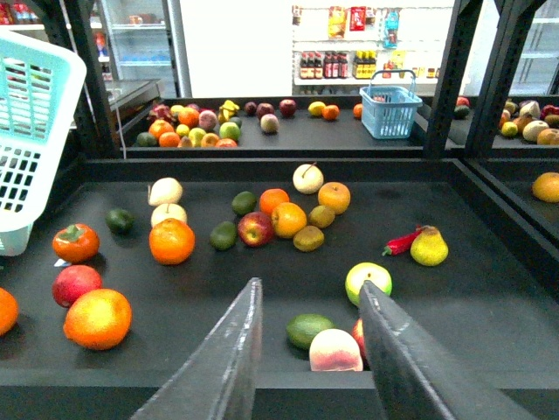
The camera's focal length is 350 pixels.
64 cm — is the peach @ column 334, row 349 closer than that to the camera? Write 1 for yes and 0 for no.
1
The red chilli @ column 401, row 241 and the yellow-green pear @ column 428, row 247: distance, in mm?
Roughly 68 mm
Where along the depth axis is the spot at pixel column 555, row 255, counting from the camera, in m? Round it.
Roughly 0.69 m
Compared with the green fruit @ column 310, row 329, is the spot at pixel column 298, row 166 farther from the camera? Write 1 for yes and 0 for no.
1
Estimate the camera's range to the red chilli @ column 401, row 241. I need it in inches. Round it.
Roughly 31 in
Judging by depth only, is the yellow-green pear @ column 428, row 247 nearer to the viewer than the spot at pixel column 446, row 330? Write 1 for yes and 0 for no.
0
